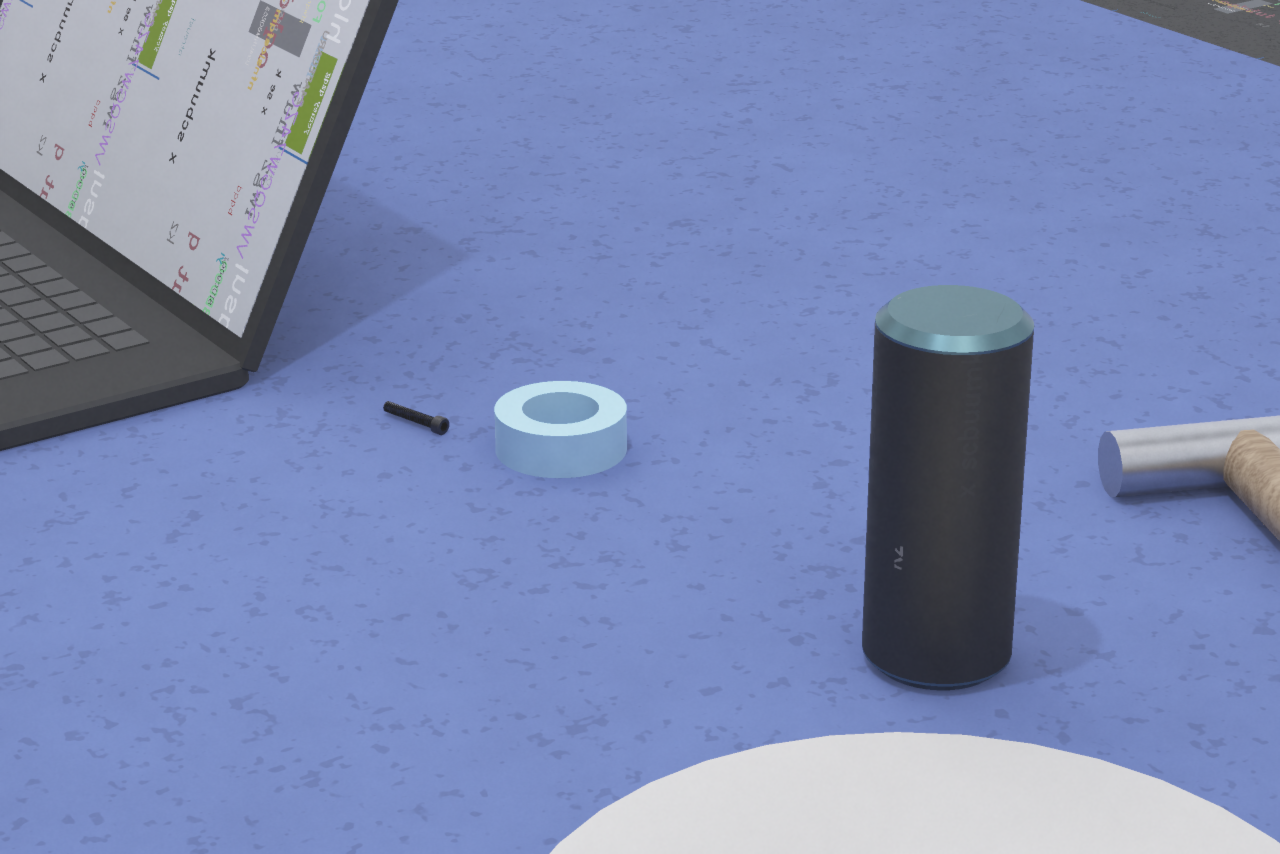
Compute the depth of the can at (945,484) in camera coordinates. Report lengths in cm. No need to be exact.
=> roughly 87 centimetres
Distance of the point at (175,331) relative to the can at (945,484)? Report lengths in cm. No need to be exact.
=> roughly 44 centimetres
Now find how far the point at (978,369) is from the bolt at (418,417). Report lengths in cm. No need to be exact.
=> roughly 32 centimetres
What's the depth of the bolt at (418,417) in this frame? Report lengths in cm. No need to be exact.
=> roughly 110 centimetres
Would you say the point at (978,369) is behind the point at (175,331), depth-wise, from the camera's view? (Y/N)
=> N
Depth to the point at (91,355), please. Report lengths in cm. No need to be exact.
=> roughly 114 centimetres
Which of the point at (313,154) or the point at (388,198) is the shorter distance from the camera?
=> the point at (313,154)
